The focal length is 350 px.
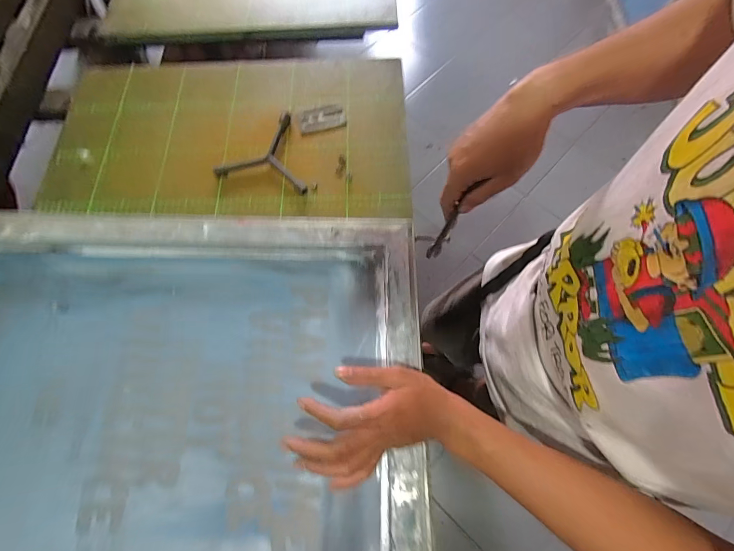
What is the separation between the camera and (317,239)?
48.6 cm

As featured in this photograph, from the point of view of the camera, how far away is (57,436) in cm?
41.3

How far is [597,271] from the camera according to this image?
0.290 metres

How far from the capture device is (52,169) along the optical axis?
59.5 cm

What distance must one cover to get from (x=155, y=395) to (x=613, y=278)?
0.497 meters

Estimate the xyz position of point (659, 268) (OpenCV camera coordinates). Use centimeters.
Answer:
(18.5, -0.5, 22.3)

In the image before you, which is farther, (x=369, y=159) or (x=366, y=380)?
(x=369, y=159)

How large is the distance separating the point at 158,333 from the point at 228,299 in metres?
0.095

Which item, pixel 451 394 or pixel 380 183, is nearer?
pixel 451 394

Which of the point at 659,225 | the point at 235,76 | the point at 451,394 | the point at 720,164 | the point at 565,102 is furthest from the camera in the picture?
the point at 235,76

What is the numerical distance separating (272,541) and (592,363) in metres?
0.371

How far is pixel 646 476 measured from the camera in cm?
30.5

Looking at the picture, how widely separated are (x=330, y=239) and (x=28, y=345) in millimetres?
404

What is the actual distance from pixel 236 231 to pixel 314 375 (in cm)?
22.5

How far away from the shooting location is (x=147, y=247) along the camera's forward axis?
494mm

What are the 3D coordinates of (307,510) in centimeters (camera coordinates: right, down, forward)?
(-6.6, 26.3, 39.5)

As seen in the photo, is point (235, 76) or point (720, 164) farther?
point (235, 76)

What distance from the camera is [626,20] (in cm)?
207.9

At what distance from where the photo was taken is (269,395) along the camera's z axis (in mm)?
436

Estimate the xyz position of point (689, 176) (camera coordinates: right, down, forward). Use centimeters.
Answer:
(18.9, -5.8, 20.7)

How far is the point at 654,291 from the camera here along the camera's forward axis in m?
0.228

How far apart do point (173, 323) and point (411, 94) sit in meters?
1.948

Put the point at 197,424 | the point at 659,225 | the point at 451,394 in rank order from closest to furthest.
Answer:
1. the point at 659,225
2. the point at 451,394
3. the point at 197,424
